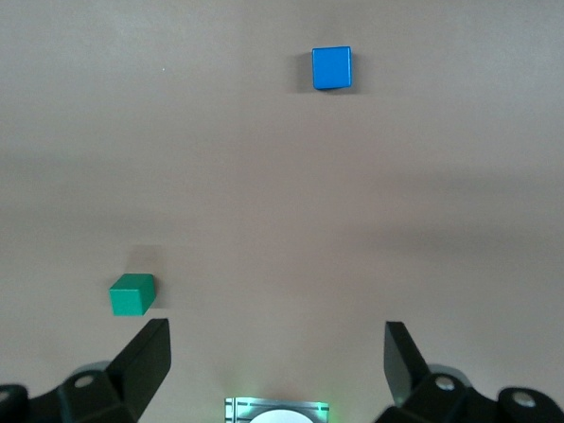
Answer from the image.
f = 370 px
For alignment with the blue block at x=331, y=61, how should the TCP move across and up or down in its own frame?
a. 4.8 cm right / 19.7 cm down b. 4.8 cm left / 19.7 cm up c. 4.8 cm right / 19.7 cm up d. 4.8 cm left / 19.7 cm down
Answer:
c.
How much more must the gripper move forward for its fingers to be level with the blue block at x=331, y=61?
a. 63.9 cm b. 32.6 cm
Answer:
b.
